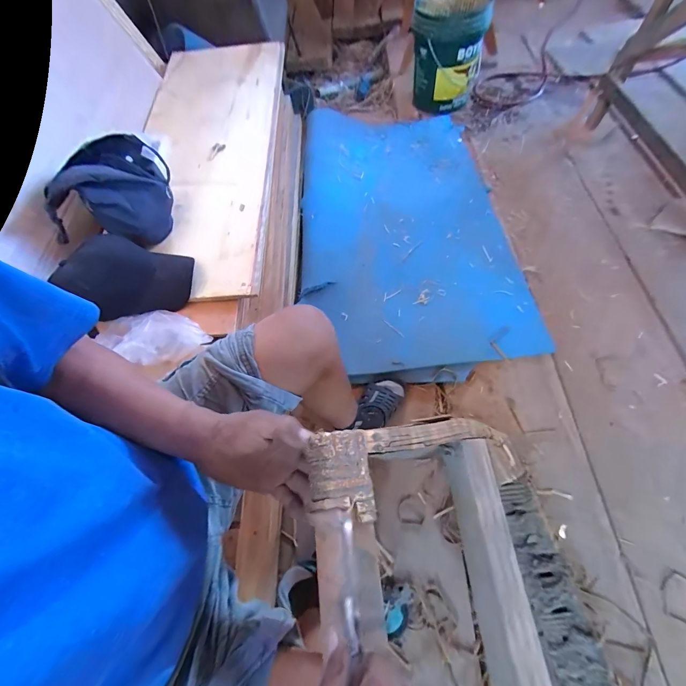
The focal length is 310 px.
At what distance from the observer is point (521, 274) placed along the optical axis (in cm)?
99.9

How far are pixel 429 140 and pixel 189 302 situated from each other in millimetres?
1245

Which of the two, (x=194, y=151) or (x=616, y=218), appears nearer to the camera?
(x=194, y=151)

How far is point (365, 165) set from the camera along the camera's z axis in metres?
1.212

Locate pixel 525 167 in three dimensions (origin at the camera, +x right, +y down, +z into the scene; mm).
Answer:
(733, -705, 1264)

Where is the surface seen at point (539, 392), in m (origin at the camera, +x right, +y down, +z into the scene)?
(0.522, 0.132, 0.837)

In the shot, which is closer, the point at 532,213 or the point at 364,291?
the point at 364,291

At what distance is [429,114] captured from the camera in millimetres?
1482

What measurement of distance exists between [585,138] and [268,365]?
1678 millimetres

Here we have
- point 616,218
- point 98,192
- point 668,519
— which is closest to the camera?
point 98,192

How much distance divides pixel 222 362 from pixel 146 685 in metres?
0.299

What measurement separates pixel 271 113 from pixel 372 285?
593 millimetres

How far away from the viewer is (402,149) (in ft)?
4.479

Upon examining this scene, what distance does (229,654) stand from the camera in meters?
0.299

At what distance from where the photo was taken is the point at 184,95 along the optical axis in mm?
1003

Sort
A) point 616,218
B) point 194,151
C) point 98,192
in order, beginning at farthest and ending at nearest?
1. point 616,218
2. point 194,151
3. point 98,192

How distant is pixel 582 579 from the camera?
25.31 inches

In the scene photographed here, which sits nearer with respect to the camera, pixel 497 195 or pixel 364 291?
pixel 364 291

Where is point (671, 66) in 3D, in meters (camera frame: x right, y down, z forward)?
(1.439, -1.209, 1.378)

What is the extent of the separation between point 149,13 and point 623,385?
2.012 m

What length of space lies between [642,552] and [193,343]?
3.349 feet

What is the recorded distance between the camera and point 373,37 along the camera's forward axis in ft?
6.216

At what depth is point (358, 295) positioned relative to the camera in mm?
992
